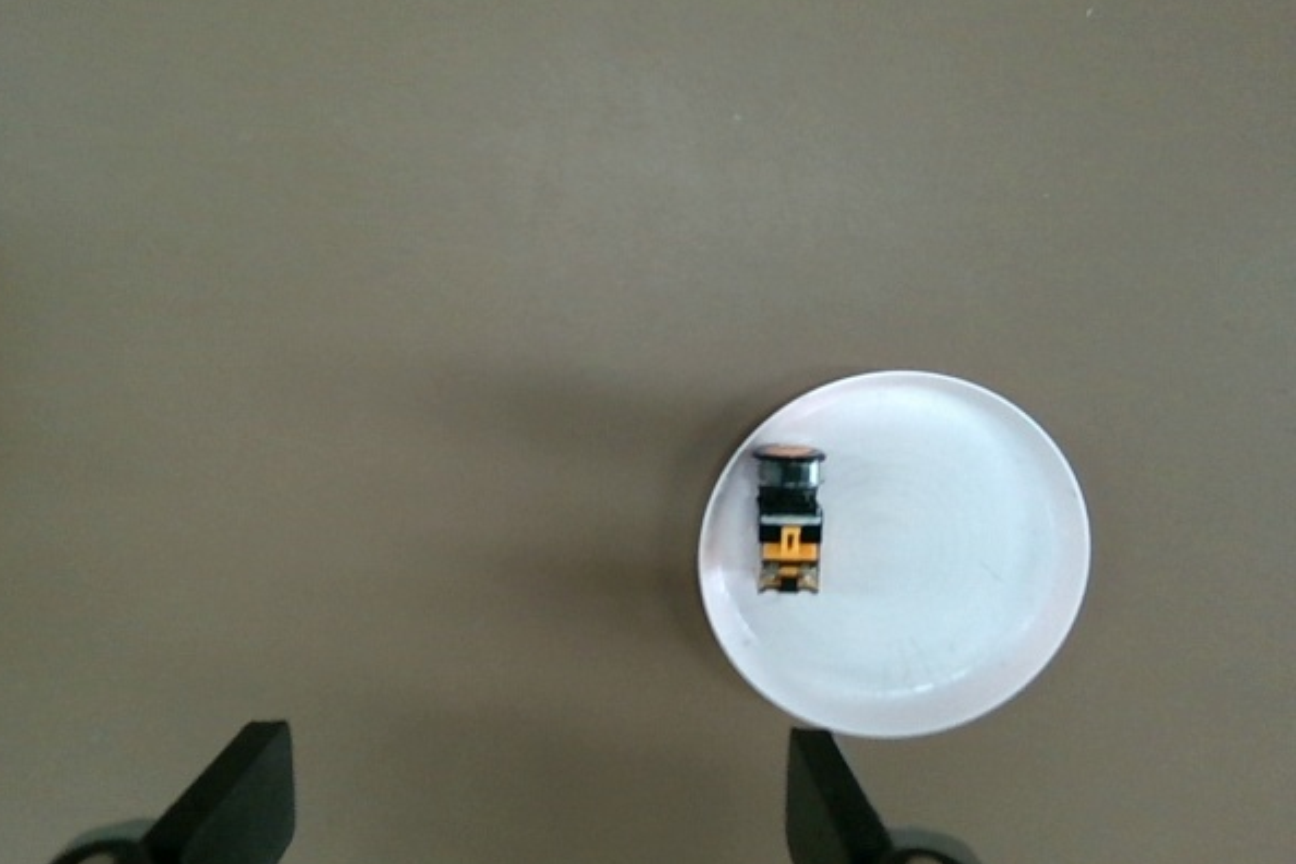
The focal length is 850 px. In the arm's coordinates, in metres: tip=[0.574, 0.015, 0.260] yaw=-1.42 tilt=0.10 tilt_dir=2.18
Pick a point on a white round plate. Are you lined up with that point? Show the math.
White round plate: at (954, 553)
Where the gripper would land: (626, 473)
Offset right in the image ≈ 0.163 m
Offset up in the image ≈ -0.038 m
Image right, in the arm's axes = (cos(yaw), sin(yaw)) = (cos(-1.42), sin(-1.42)) = (0.150, -0.989)
Image up, in the arm's axes = (-sin(yaw), cos(yaw)) = (0.989, 0.150)
Move = offset right × image right + offset up × image up = 0.163 × (0.150, -0.989) + (-0.038) × (0.989, 0.150) = (-0.013, -0.167) m
Goal = tip + move = (0.574, 0.015) + (-0.013, -0.167) = (0.561, -0.152) m
Length of the move = √((-0.013)² + (-0.167)²) = 0.168 m
Lined up (within 0.02 m)? 0.168 ≥ 0.02, so no
